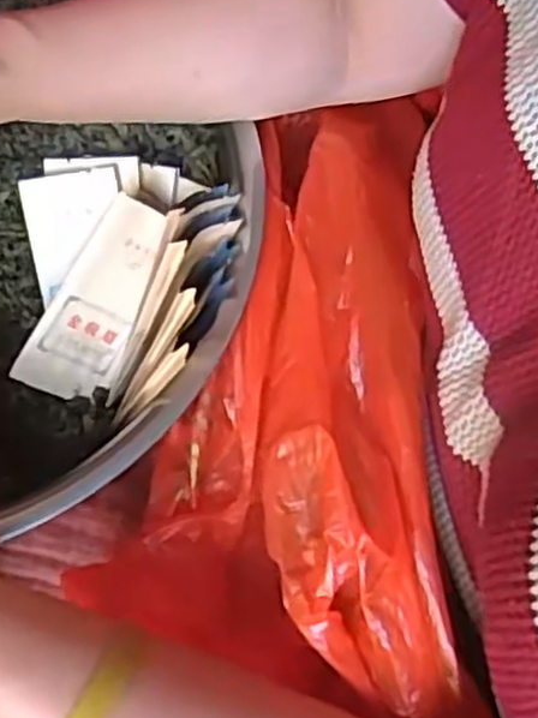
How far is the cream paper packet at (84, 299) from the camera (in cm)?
45.0
